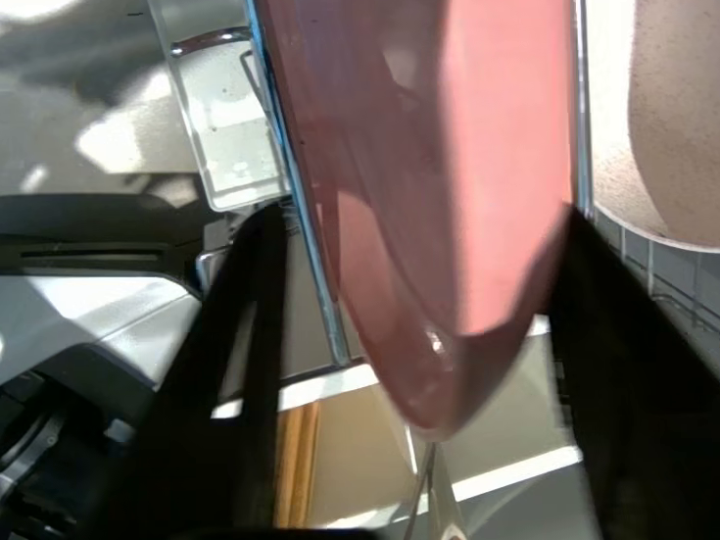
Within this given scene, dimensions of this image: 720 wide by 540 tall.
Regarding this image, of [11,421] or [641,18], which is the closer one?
[641,18]

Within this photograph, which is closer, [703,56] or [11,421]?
[703,56]

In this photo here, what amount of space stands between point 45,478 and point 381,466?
573mm

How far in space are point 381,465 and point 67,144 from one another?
2.152 feet

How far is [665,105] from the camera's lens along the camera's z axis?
22.4 cm

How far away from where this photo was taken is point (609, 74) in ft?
0.757

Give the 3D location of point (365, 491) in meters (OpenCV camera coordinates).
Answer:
(0.002, 0.086, 0.250)

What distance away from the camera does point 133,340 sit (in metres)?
0.586

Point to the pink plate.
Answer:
(417, 119)

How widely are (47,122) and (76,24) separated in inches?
4.74

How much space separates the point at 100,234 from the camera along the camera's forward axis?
805mm

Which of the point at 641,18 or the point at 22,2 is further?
the point at 22,2

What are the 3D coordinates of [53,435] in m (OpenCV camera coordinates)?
(-0.327, 0.176, 0.680)

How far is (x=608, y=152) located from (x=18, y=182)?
74.1cm

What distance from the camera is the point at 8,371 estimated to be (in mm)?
577

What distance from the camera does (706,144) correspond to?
21.5 centimetres

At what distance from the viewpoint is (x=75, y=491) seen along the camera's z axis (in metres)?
0.695

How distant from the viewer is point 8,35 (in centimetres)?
69.4
